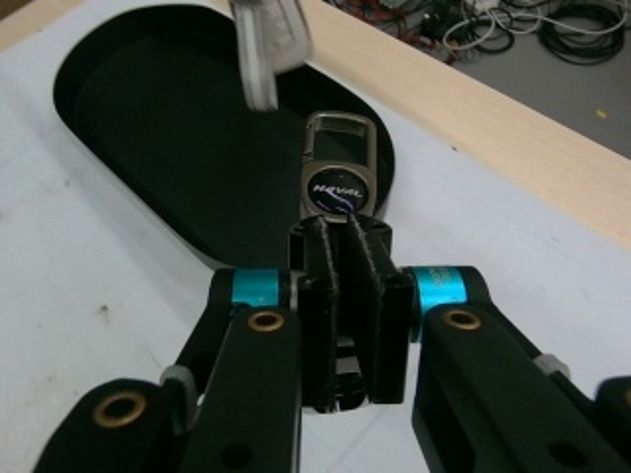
Point column 95, row 64 appears at a camera distance of 366 millimeters.
The direct distance between point column 279, row 146 and point column 624, row 97 works out to 1179 millimeters.
Point column 279, row 146 sits 316 millimeters from the camera.
The camera's distance to point column 460, row 391 comes out to 61 millimeters.
Along the camera's viewing axis, point column 624, row 97 is 1125 millimeters out.
The camera sees point column 32, row 166 at a depth of 328 millimeters.
From the viewpoint of this photo, point column 628, row 22 is 1241 millimeters away.
